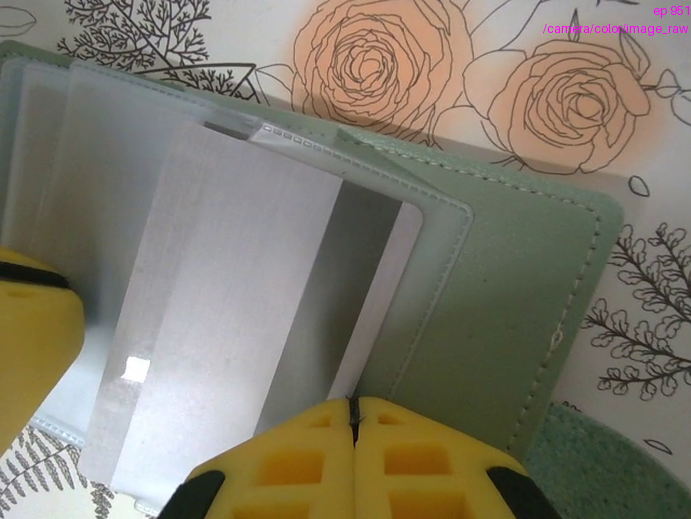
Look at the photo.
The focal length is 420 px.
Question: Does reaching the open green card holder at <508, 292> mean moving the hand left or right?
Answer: To reach the open green card holder at <508, 292>, the hand has to go right.

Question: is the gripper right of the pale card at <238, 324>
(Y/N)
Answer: Y

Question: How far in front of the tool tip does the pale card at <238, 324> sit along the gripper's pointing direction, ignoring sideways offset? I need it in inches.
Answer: Counting only the direction the gripper points, the pale card at <238, 324> is ahead of the jaw tips by 0.3 inches.

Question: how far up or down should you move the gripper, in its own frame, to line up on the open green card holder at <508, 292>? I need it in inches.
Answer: Looking through the wrist camera, the vertical separation between the gripper's forward line and the open green card holder at <508, 292> is 1.2 inches up.

